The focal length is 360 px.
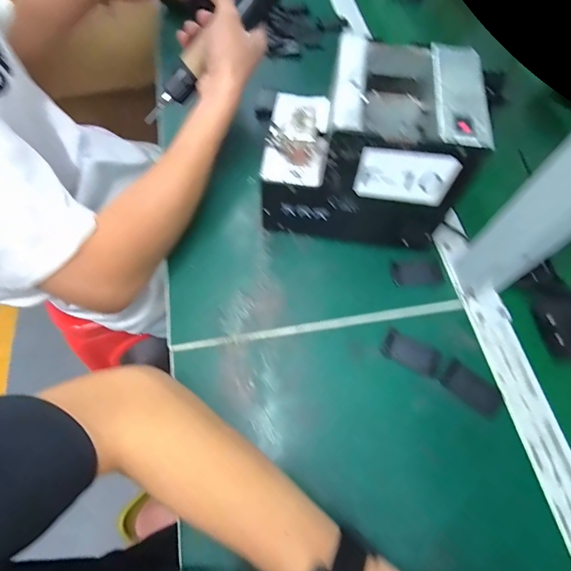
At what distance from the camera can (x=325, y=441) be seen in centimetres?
32.1

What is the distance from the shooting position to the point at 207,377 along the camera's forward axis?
0.336 m

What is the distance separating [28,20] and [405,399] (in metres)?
0.689

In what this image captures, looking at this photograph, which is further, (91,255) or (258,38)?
(258,38)

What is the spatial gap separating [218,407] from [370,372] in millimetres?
144

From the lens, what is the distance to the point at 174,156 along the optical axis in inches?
14.03

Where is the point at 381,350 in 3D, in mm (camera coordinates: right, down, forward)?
(92, 62, 344)

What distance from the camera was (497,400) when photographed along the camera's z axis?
1.089 feet

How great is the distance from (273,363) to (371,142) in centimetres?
21.0

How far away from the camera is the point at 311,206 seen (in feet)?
1.171

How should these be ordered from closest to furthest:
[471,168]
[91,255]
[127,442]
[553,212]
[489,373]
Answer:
[127,442], [553,212], [91,255], [489,373], [471,168]

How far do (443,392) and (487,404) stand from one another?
0.041 meters

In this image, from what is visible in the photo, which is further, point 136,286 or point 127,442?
point 136,286

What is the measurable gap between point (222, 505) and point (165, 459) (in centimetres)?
4.9

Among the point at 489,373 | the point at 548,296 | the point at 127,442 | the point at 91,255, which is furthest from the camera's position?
the point at 548,296

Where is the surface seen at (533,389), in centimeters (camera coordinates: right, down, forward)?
(23.2, 9.8, 33.6)

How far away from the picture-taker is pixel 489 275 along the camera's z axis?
347mm

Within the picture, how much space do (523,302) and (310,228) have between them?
23.8 centimetres

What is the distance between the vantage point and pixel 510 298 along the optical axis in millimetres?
383

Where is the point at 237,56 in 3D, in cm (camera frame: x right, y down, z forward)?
(-5.0, -24.0, 37.7)

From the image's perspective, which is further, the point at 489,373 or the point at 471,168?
the point at 471,168

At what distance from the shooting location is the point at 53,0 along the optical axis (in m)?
0.496

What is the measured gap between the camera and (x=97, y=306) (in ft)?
1.083
